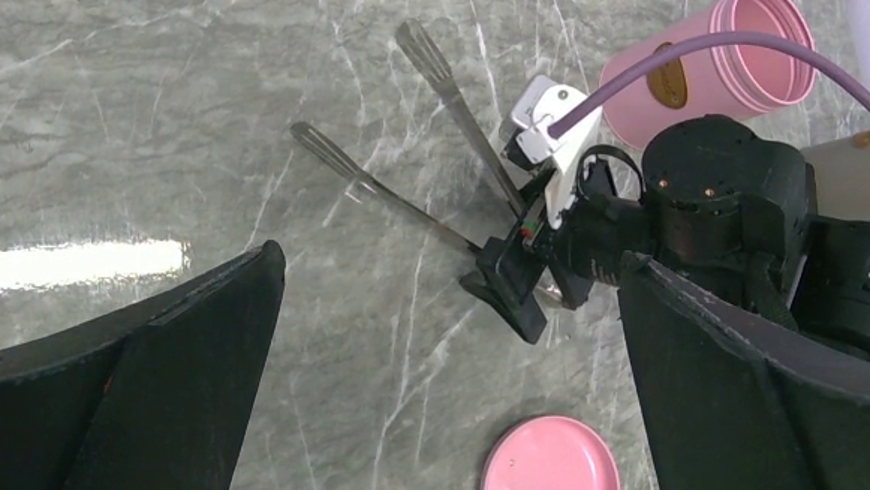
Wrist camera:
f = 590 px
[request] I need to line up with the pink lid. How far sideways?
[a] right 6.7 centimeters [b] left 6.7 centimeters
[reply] [a] right 6.7 centimeters
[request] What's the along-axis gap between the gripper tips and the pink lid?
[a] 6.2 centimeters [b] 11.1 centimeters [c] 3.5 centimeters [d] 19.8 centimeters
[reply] [c] 3.5 centimeters
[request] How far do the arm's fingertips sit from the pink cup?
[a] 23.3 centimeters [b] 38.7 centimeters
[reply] [b] 38.7 centimeters
